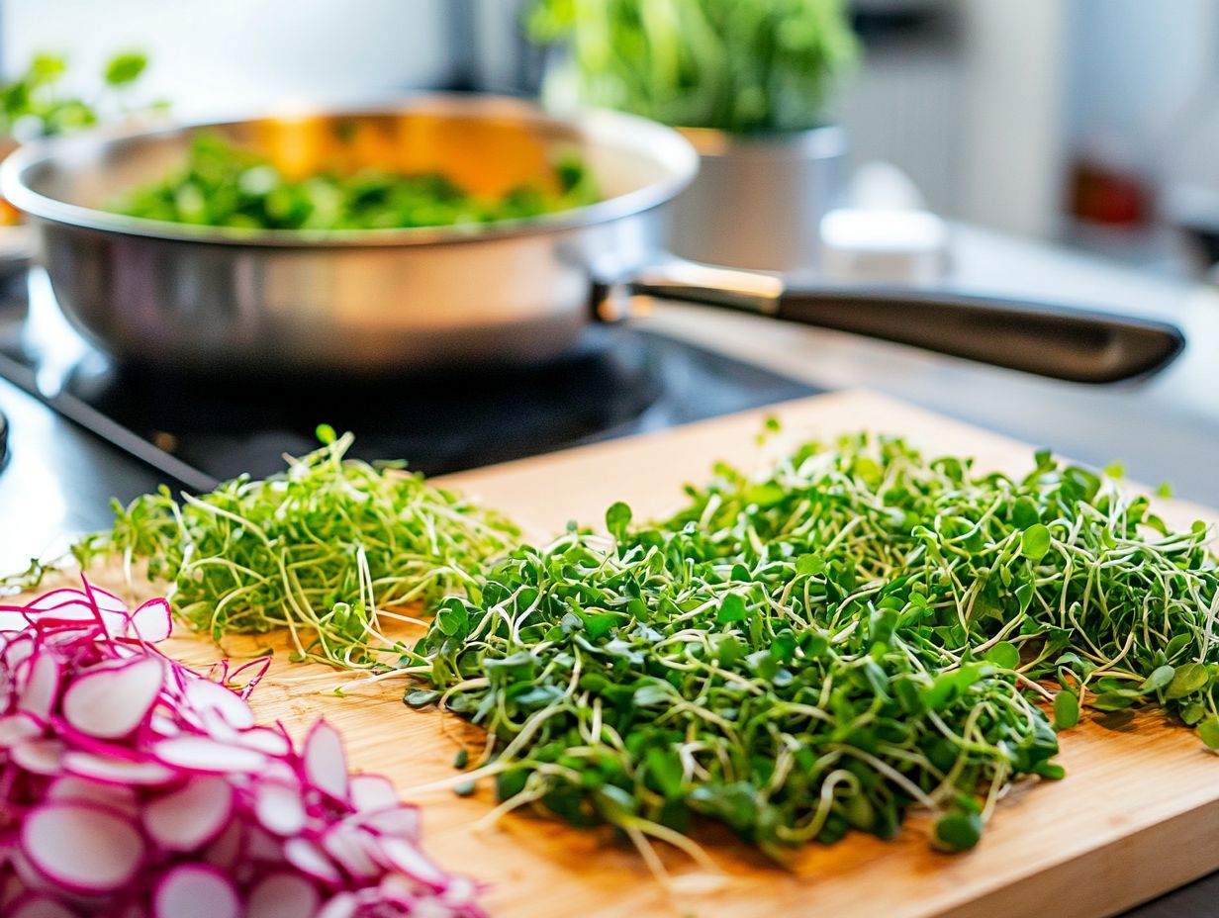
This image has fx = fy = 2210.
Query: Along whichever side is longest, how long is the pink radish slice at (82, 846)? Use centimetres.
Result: approx. 2.9 centimeters
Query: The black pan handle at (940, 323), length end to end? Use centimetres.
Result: approx. 18.1 centimeters
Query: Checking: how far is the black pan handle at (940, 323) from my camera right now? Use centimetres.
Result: approx. 72.8 centimeters
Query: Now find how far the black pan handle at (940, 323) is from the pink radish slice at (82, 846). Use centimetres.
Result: approx. 34.0 centimeters
